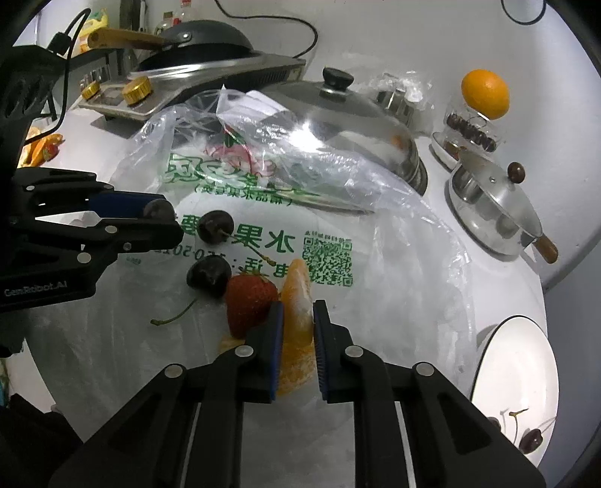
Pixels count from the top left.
Is the surface at 201,360 at a shallower depth than the surface at 199,141?
A. No B. Yes
Answer: B. Yes
Which is closer to where the photo was taken from, the surface at 250,258 or the surface at 287,388?
A. the surface at 250,258 B. the surface at 287,388
Answer: B. the surface at 287,388
What distance is there between the surface at 298,160 and the surface at 272,132?
A. 0.035m B. 0.130m C. 0.018m D. 0.068m
Answer: A. 0.035m
what depth is the surface at 421,89 at
A. 0.493m B. 0.310m
Answer: B. 0.310m
Give an estimate of the distance between the surface at 250,258 and the surface at 421,89.
A. 0.413m B. 0.210m
Answer: A. 0.413m
distance from camera to the surface at 298,160?
A. 0.086m B. 0.180m
Answer: B. 0.180m
Estimate how far from the lens the surface at 272,132 is.
A. 0.180m B. 0.367m
Answer: A. 0.180m
